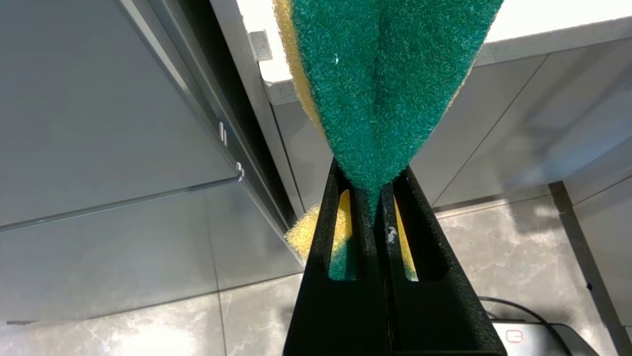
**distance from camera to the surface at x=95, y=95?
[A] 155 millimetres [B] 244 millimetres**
[B]

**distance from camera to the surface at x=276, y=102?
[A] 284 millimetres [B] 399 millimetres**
[B]

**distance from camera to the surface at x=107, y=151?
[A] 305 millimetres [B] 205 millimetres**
[A]

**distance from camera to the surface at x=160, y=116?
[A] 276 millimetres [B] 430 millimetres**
[A]

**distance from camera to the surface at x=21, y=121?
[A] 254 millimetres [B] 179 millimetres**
[A]

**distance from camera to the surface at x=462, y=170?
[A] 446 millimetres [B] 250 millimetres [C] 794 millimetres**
[C]

